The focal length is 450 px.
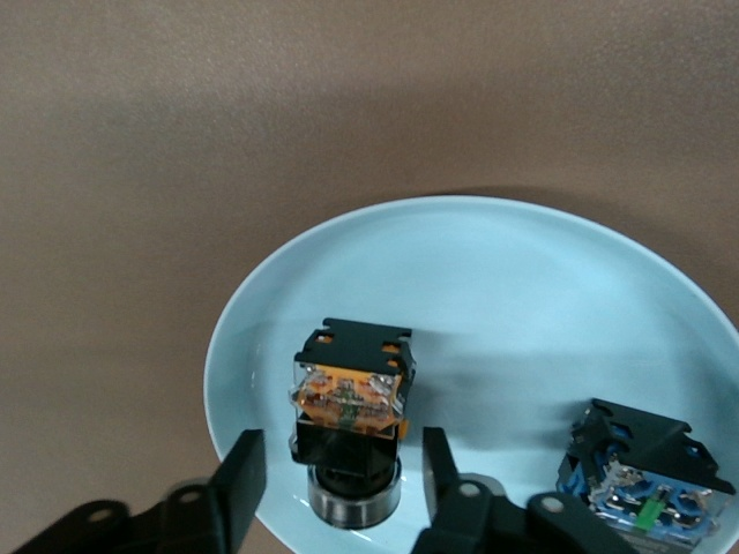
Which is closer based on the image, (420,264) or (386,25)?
(386,25)

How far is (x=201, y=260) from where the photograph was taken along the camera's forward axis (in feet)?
0.54

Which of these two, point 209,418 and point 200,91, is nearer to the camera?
point 200,91

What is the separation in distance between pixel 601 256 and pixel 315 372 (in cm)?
8.9

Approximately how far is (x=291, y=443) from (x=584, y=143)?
13.0cm

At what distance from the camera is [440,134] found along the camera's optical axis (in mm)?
127

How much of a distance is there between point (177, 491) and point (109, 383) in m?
0.11

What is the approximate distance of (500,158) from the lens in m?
0.13

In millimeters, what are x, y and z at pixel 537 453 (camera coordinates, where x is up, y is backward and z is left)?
(-63, -163, -60)

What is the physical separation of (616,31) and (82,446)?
28.1 cm

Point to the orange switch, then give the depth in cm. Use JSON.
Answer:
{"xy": [350, 398], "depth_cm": 13.8}

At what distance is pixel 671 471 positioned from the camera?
127 mm

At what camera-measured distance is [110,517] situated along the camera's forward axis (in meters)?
0.10

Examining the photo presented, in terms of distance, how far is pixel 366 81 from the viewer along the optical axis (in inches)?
4.95

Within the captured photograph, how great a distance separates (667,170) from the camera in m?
0.12

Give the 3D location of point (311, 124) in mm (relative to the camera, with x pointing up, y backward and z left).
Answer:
(48, -134, 19)

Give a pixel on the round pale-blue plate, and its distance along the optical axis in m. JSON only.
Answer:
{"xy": [485, 290], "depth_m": 0.141}

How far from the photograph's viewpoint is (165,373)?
192 millimetres

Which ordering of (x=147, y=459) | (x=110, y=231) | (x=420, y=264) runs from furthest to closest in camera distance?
(x=147, y=459) → (x=110, y=231) → (x=420, y=264)
